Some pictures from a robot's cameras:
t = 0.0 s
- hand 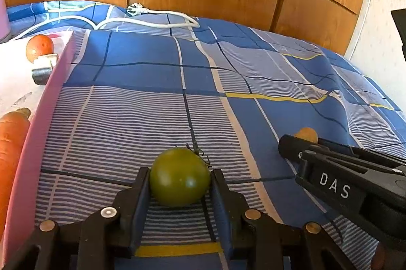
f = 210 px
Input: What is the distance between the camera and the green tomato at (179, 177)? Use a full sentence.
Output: The z-distance from the camera to the green tomato at (179, 177) is 10.2 centimetres.
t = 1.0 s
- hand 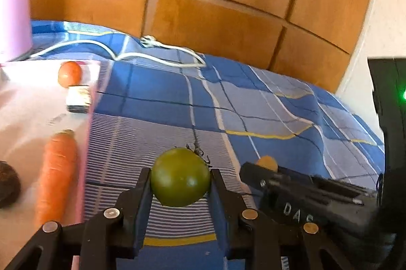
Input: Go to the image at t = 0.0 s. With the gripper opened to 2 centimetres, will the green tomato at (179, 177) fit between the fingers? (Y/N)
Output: N.
